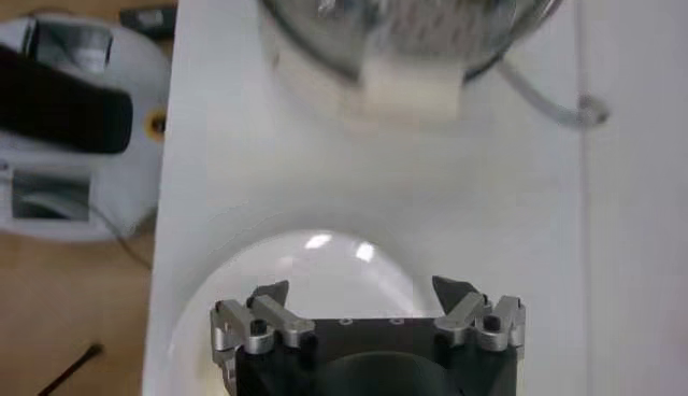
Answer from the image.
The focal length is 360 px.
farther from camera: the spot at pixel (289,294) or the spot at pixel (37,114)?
spot at pixel (37,114)
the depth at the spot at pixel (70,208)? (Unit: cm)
86.0
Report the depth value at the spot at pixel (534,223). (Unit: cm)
50.7
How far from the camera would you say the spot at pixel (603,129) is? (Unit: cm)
54.2
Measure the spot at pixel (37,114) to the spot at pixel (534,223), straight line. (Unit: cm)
94.1
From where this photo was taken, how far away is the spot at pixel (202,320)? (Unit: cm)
40.1
